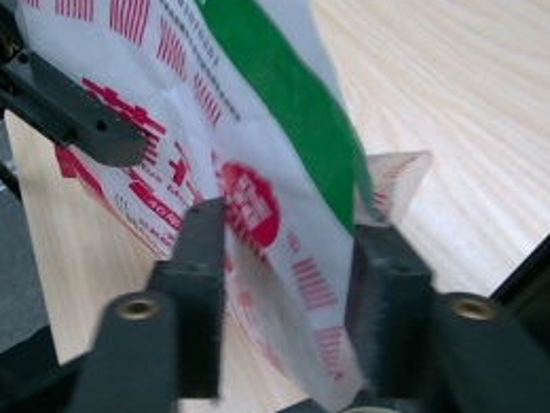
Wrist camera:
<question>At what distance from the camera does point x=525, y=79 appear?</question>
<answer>30.9cm</answer>
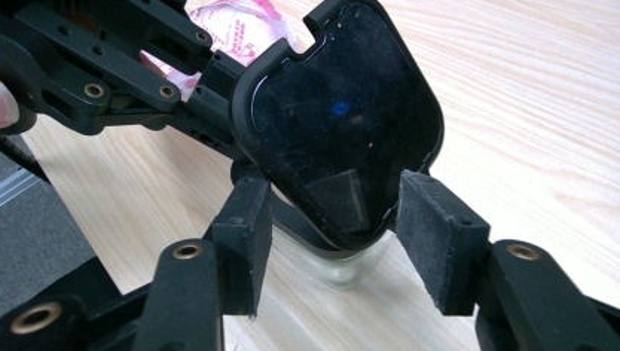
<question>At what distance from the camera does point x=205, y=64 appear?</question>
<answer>13.8cm</answer>
